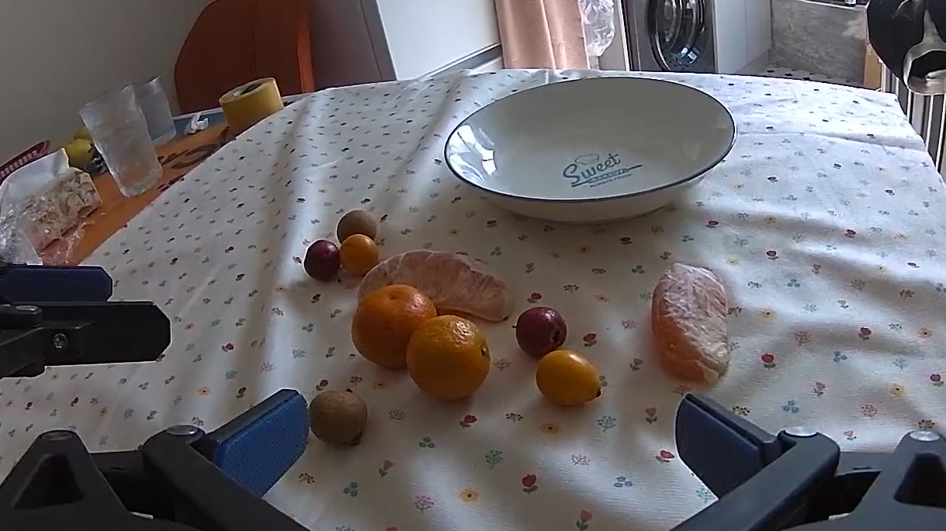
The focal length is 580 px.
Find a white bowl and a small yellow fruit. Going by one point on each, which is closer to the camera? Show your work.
White bowl: at (590, 149), depth ≈ 44.3 cm
Small yellow fruit: at (570, 380), depth ≈ 24.6 cm
Compare the depths: 24.6 < 44.3
Answer: small yellow fruit
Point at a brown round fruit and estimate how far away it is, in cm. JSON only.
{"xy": [337, 415], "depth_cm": 25.1}
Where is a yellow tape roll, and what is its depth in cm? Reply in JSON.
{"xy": [254, 100], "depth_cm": 67.9}
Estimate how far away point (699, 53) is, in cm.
202.1
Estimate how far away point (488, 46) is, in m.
1.359
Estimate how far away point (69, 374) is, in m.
0.334
